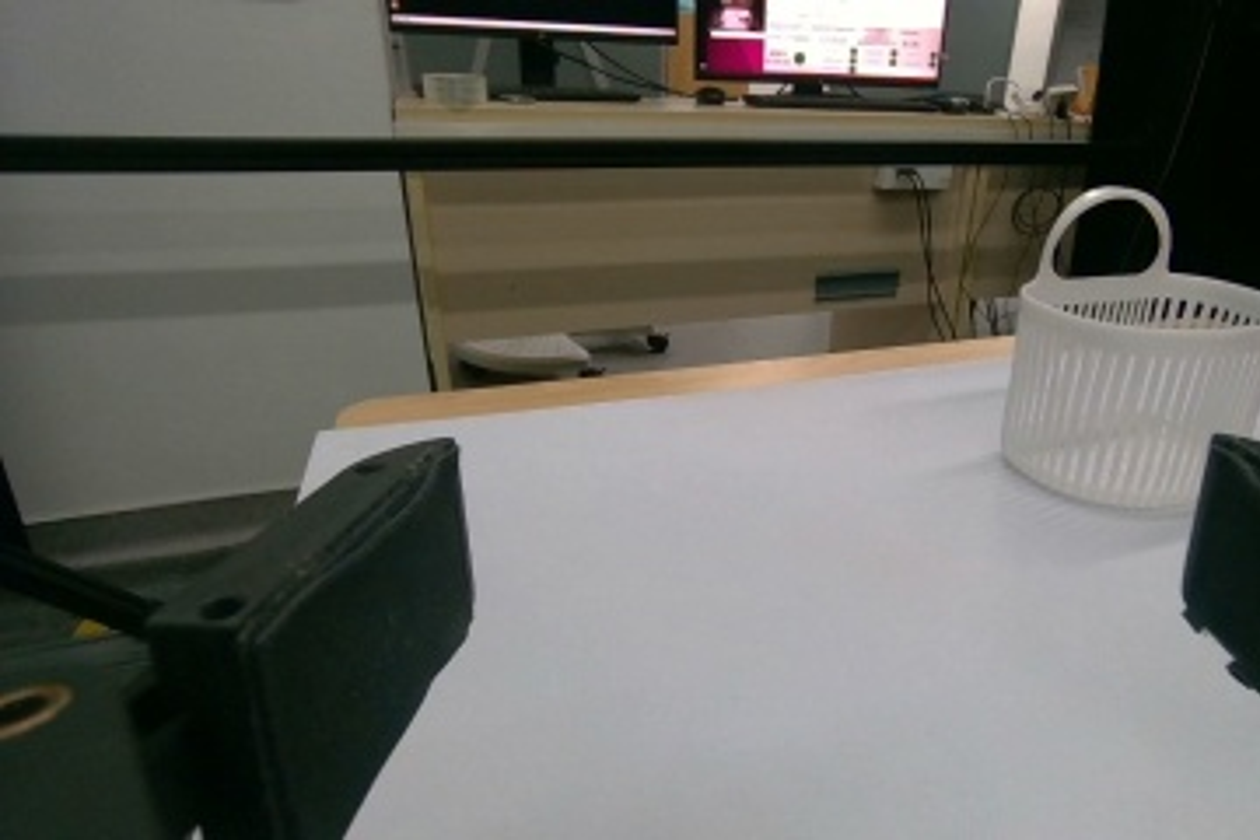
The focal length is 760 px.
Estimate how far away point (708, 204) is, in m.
1.508
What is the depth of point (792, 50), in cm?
175.3
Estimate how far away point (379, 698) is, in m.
0.069
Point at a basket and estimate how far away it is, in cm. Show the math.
Position in the image: (1146, 348)
Edges: (1019, 309), (1256, 403)
Size in pixels = sqrt((1256 - 1019)^2 + (403 - 309)^2) = 255 px
Real size ≈ 11.8 cm
Distance = focal length * real size / size in pixels = 760 * 11.8 / 255 = 35.2 cm
